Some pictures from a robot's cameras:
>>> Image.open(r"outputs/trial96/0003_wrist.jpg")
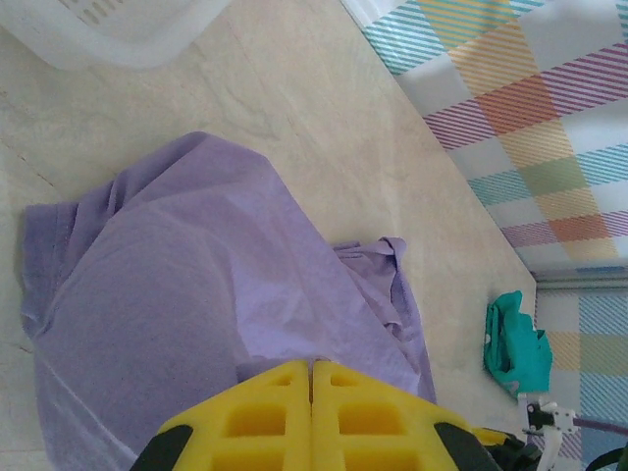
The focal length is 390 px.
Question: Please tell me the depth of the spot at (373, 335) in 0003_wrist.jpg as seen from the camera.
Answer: Approximately 37.8 centimetres.

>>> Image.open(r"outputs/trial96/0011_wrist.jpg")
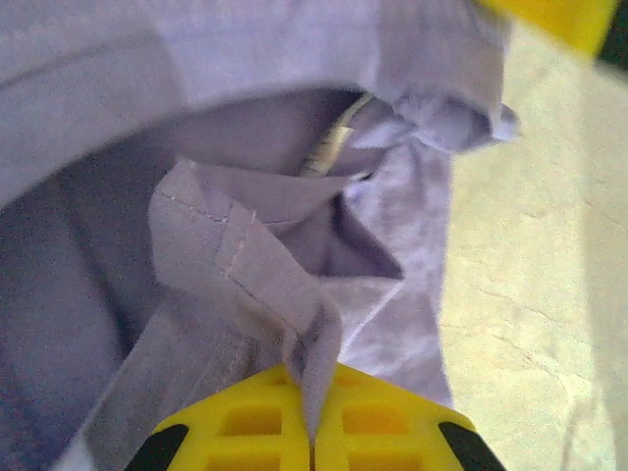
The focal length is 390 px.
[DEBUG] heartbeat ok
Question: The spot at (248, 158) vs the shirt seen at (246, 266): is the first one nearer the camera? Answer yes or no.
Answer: No

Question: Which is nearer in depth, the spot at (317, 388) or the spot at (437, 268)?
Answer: Should be the spot at (317, 388).

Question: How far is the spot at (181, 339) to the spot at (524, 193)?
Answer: About 20.4 centimetres apart.

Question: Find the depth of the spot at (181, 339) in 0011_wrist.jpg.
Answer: The depth is 10.5 centimetres.

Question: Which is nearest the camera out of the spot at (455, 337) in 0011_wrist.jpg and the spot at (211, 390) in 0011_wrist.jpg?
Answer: The spot at (211, 390) in 0011_wrist.jpg, it seems.

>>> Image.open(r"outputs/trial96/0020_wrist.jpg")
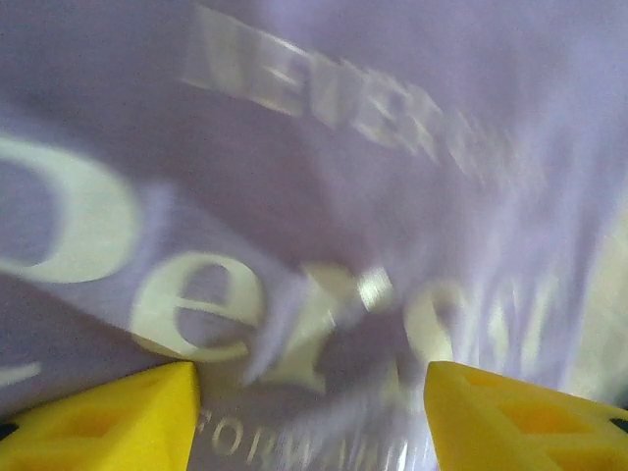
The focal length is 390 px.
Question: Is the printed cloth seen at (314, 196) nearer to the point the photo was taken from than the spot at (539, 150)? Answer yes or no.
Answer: Yes

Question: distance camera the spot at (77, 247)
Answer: It's 7.2 centimetres away.

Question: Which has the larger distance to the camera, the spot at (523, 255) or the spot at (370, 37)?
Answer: The spot at (523, 255), I'd say.

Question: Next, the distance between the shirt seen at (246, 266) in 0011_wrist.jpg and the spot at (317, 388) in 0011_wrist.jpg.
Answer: The distance is about 2.9 centimetres.

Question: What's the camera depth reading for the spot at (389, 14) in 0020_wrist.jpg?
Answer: About 9.2 centimetres from the camera.

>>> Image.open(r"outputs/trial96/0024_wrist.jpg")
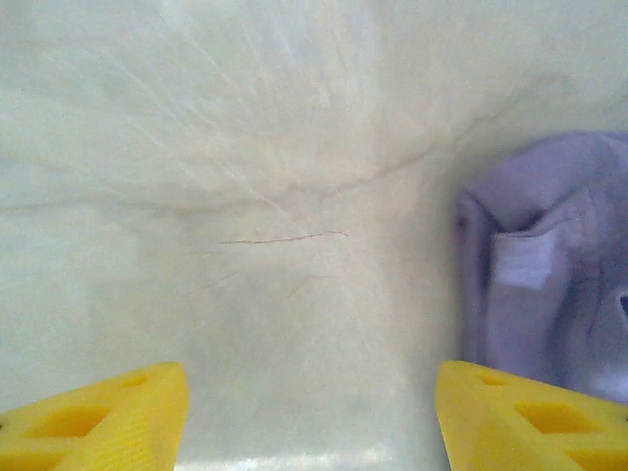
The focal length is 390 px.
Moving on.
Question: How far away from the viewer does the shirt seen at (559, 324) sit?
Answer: 15.4 centimetres from the camera.

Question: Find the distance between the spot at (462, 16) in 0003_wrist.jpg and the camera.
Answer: Its depth is about 46.6 centimetres.

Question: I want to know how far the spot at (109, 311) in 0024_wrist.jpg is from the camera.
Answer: Around 11.7 centimetres.

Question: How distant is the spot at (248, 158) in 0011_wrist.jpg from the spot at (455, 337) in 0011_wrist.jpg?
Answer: Around 14.8 centimetres, point to point.

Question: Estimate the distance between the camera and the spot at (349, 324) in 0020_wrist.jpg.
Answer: The camera is 10.8 centimetres from the spot at (349, 324) in 0020_wrist.jpg.

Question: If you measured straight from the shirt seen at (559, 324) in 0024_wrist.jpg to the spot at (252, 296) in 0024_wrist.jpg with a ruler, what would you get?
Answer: About 12.4 centimetres apart.

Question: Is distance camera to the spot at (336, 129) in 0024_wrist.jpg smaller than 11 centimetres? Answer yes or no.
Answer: No

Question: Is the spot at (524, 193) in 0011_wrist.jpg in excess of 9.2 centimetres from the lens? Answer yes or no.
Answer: Yes

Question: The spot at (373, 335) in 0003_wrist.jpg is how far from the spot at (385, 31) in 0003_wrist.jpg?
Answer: Around 39.5 centimetres.

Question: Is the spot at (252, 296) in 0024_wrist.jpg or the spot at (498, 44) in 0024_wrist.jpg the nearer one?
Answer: Pretty sure it's the spot at (252, 296) in 0024_wrist.jpg.

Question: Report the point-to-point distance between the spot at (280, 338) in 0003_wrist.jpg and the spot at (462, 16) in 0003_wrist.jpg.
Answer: Somewhere around 44.0 centimetres.

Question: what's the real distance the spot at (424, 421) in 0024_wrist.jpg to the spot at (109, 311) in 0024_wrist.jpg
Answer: Just about 12.5 centimetres.

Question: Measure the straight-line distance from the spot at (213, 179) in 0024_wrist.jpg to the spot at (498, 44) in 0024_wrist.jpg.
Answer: I get 13.1 centimetres.

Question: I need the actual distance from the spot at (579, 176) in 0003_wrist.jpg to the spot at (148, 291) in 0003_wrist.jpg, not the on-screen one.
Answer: I'd say 71.0 centimetres.

